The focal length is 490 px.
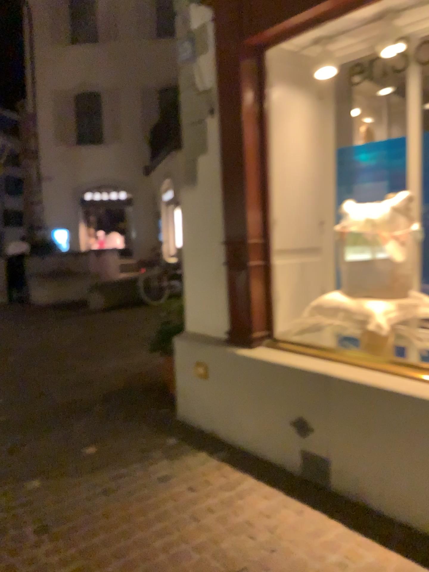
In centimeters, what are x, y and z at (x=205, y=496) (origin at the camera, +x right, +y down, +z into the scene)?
(-5, 123, 277)

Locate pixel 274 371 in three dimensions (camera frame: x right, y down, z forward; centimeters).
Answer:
(38, 56, 299)

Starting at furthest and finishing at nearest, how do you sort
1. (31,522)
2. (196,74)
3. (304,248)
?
1. (304,248)
2. (196,74)
3. (31,522)

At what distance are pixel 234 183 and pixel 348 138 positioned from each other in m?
1.54

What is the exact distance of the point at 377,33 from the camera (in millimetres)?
3041

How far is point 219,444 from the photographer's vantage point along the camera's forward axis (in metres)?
3.39

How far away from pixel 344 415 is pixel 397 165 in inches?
70.0

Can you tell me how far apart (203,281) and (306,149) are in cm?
129

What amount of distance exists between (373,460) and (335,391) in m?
0.39

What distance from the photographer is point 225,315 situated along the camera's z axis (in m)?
3.43

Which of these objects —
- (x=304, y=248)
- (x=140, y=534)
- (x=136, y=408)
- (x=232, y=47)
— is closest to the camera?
(x=140, y=534)

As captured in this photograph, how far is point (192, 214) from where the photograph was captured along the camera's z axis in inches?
147

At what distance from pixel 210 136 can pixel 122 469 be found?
2.32 metres

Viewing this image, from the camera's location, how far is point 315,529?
2416 millimetres

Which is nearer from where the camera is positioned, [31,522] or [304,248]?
[31,522]

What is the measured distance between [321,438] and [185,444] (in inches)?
43.0

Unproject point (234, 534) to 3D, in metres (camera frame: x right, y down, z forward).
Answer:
(0.11, 1.27, 2.43)

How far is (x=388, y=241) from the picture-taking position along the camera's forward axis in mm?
3012

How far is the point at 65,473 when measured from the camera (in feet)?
10.4

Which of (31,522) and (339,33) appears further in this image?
(339,33)

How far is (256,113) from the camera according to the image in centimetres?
342

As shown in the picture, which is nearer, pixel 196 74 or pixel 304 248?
pixel 196 74

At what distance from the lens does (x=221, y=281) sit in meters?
3.44
